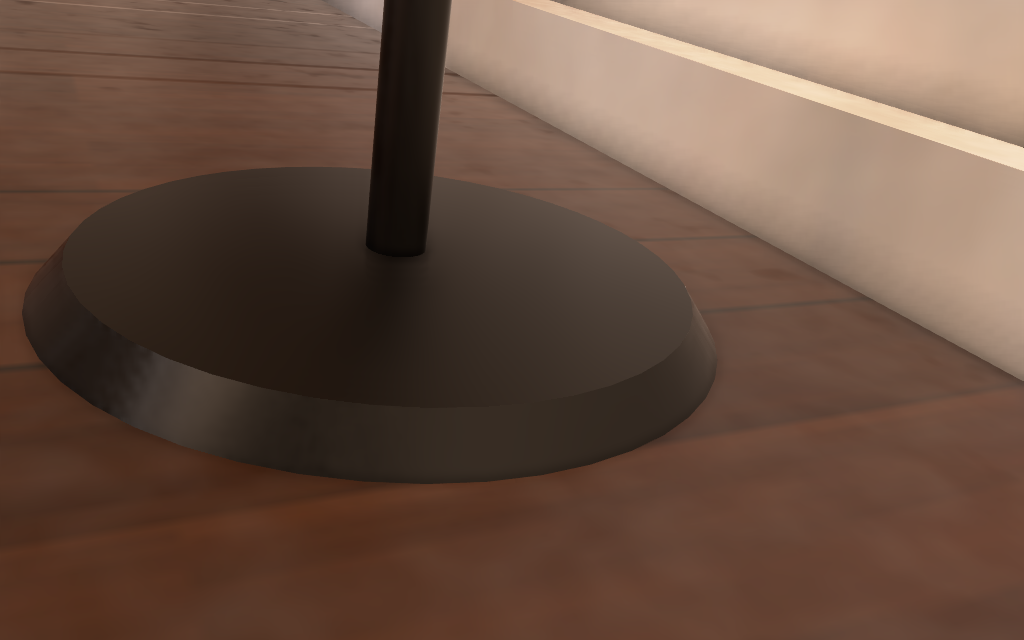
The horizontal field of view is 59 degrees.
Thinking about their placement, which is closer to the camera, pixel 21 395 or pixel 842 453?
pixel 21 395

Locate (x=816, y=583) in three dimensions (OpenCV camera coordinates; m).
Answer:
(0.119, 0.103, 0.354)

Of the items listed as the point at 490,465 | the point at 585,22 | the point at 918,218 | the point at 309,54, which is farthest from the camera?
the point at 309,54

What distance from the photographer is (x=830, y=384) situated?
521mm

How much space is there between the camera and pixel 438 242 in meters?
0.558

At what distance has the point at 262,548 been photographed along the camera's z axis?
32.8 cm

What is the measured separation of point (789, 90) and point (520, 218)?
0.268 metres

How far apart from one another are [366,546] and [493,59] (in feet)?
3.112

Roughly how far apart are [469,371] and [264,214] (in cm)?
21.9

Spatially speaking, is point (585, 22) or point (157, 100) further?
point (585, 22)

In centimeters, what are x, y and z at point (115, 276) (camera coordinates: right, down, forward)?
(-20.1, -2.2, 45.9)

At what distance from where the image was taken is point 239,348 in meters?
0.408

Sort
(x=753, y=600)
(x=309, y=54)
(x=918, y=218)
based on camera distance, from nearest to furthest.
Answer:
(x=753, y=600)
(x=918, y=218)
(x=309, y=54)

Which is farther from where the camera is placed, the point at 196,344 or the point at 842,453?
the point at 842,453

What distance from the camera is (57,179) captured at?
0.655 m

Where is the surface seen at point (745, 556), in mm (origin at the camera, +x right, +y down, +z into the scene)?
(94, 95, 363)

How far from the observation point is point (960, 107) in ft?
2.295

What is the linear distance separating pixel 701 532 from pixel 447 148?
23.51 inches

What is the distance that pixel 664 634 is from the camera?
0.316m

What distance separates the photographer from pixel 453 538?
1.142 feet

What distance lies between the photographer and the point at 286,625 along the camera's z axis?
0.296 metres

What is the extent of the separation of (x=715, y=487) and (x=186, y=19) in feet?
4.178

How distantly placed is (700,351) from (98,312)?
31.0cm
